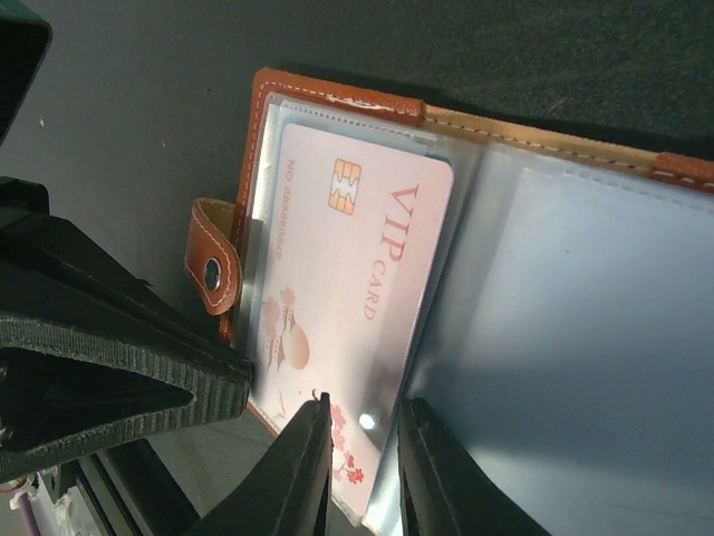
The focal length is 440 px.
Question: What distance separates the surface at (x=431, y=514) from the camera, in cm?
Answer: 6.7 cm, roughly.

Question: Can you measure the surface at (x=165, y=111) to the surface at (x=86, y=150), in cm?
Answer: Somewhere around 8.7 cm.

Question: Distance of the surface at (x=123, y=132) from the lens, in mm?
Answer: Somewhere near 196 mm.

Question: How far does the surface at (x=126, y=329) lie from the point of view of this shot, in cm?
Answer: Its depth is about 11.4 cm.

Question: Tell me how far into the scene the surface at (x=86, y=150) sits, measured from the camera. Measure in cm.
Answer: Maybe 22.6 cm.

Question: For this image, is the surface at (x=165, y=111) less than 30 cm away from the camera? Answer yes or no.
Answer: Yes.

